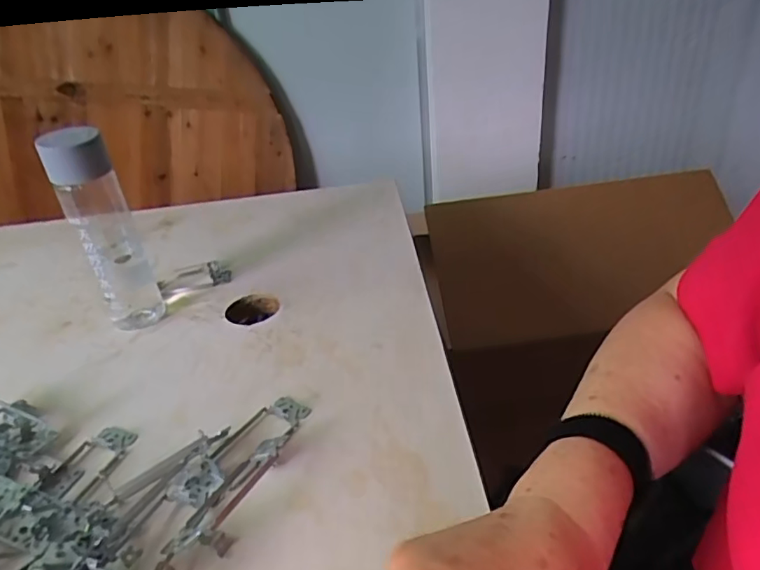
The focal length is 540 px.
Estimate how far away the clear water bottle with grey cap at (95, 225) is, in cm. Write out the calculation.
Edge pixels: (65, 127), (141, 328)
Physical size ≈ 22.0 cm
Size in the image = √((141 − 65)² + (328 − 127)²) = 215 px
Depth = focal length × physical size / size in the image = 540 × 22.0 / 215 = 55.3 cm
